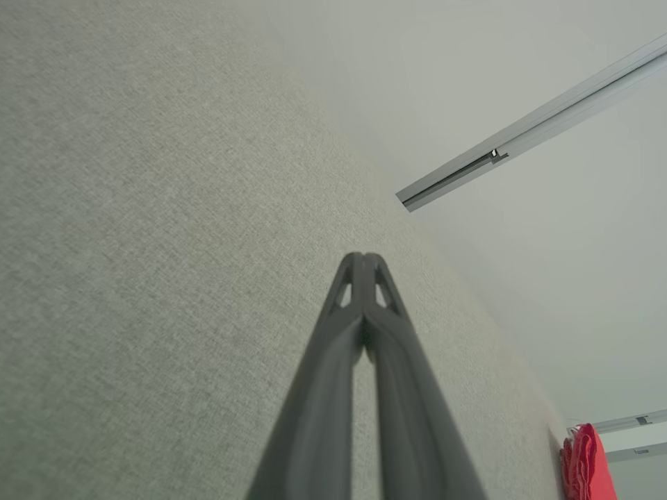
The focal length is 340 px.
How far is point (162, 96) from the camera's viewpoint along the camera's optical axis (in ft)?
0.75

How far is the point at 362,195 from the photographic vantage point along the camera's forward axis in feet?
1.19

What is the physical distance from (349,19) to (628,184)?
25.58 inches

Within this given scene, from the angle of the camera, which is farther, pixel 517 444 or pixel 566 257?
pixel 566 257

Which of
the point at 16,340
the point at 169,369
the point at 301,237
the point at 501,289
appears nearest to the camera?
the point at 16,340

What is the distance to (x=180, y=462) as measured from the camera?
0.494ft

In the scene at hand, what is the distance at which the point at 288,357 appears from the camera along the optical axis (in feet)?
0.67

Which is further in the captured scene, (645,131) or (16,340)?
(645,131)

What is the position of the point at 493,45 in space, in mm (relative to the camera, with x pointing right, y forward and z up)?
(286, 565, 369)

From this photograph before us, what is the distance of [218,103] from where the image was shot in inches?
10.38

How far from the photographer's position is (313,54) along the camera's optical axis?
2.179 ft

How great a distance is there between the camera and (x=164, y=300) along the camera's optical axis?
171 mm

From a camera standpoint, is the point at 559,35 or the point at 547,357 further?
the point at 547,357

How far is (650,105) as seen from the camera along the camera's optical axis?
54.3cm

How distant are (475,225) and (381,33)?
18.01 inches

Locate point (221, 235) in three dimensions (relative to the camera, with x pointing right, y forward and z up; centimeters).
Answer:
(-6.6, 21.0, 0.9)

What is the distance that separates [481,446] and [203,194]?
0.32 m

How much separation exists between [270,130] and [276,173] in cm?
4.9

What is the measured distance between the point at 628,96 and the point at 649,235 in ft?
1.04

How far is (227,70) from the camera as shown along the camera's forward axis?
29.6cm

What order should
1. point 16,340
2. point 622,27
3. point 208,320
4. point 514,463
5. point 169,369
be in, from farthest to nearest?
point 622,27, point 514,463, point 208,320, point 169,369, point 16,340

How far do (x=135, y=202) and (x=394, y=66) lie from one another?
1.971ft

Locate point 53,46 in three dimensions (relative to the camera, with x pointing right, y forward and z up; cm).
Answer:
(-15.4, 19.0, 11.2)
